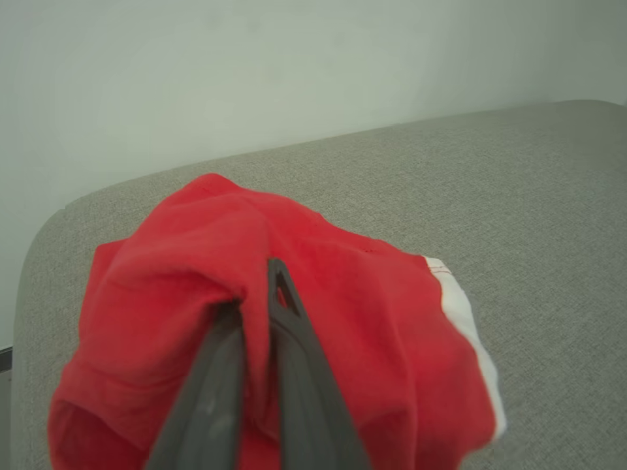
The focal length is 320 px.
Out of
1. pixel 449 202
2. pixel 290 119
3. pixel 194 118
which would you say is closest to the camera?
pixel 449 202

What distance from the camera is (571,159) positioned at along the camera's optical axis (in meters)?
0.35

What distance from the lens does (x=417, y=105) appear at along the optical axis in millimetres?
489

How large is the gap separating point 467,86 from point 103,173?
1.660 ft

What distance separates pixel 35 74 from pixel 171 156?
0.14 m

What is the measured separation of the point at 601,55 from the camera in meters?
0.62

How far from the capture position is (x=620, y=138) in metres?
0.41

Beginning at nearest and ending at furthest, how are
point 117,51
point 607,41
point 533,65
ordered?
1. point 117,51
2. point 533,65
3. point 607,41

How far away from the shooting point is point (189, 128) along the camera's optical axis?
36.7 cm

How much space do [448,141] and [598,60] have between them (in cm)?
52.6

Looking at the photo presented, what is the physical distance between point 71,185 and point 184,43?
7.84 inches

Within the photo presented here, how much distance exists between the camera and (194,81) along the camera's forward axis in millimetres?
338

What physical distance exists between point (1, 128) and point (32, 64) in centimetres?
7.2

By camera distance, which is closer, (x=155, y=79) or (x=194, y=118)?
(x=155, y=79)

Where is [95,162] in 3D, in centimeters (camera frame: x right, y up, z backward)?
(-23.9, 8.2, -34.1)

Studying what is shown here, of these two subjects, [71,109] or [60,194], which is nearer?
[71,109]

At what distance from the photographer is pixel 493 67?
1.644ft

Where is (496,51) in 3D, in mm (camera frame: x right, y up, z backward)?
(252, 251, -481)

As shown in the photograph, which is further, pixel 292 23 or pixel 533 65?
pixel 533 65

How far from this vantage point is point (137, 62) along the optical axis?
301mm

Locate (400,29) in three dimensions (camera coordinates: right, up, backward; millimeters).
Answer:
(100, 235, -396)

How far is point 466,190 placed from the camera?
0.27 meters

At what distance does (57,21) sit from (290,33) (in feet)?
0.70
